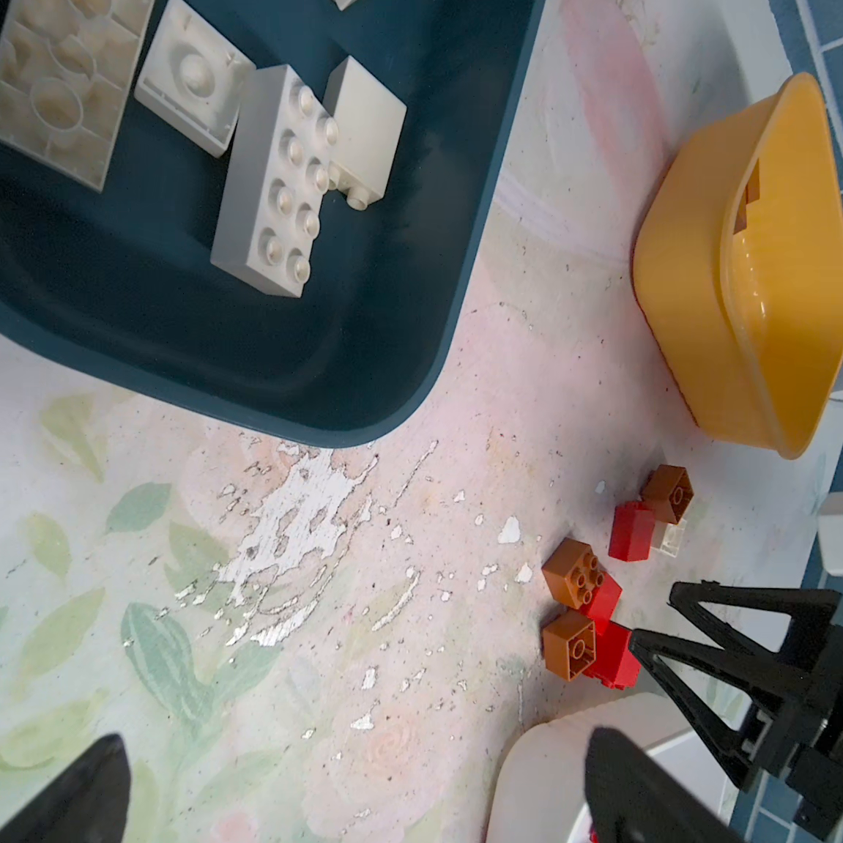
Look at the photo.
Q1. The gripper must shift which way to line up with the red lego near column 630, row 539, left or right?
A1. Right

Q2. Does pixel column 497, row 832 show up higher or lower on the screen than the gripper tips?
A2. Lower

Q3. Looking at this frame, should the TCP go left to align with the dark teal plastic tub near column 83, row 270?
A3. Yes

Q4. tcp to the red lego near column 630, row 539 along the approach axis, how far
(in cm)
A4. 24.3 cm

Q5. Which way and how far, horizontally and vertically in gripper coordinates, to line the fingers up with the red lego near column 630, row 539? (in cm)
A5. Right: 20.6 cm, then down: 13.1 cm

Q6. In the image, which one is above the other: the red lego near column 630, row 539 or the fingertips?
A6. The red lego near column 630, row 539

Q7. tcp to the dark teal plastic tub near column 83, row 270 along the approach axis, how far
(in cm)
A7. 11.6 cm

